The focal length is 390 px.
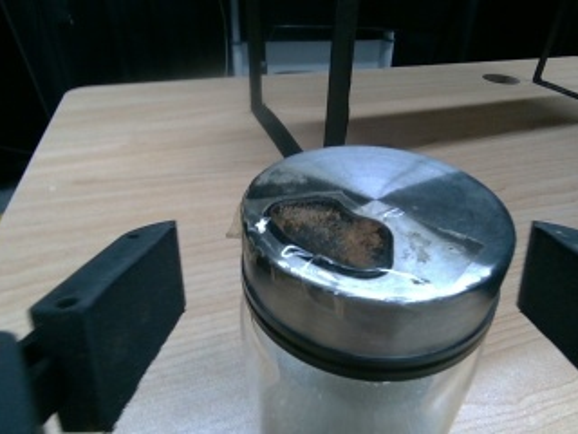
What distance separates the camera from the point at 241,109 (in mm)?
419

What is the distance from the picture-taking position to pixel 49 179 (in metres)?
0.28

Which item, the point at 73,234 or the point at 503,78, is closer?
the point at 73,234

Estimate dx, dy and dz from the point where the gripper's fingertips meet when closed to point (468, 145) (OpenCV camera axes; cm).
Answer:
(15.1, -7.4, 24.1)

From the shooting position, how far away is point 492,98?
1.537ft

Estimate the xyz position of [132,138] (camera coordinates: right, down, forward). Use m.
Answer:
(-0.134, -0.068, 0.345)

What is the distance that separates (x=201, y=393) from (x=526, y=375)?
0.450 ft

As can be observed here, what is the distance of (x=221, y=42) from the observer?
5.738 feet

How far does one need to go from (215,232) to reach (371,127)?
0.720ft

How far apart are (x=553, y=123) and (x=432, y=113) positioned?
12.7 cm

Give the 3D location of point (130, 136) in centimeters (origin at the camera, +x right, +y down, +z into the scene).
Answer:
(-13.7, -7.0, 35.0)

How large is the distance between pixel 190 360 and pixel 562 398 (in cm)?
15.6

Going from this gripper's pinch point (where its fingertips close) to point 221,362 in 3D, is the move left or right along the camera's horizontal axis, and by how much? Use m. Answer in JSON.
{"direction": "left", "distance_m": 0.044}

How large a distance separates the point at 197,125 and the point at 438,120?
0.802 ft

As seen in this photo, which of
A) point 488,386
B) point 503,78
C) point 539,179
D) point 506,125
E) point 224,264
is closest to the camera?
point 488,386

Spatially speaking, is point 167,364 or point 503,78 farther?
point 503,78

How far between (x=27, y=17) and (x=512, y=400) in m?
1.34

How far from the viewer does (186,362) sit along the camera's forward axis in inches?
6.59

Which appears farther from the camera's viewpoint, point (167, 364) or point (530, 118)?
point (530, 118)

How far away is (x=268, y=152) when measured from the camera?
1.094ft

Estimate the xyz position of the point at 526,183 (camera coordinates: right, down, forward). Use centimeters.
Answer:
(18.4, -2.6, 29.3)

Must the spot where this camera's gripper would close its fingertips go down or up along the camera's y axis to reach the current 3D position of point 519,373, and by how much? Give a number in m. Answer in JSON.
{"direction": "down", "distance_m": 0.060}

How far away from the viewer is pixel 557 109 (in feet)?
1.44

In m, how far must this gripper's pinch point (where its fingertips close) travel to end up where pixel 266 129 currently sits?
0.28

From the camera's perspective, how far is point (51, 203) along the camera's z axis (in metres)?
0.26

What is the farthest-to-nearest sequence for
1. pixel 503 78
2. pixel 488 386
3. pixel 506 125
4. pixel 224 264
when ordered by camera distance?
pixel 503 78 → pixel 506 125 → pixel 224 264 → pixel 488 386

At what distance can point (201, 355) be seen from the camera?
170mm
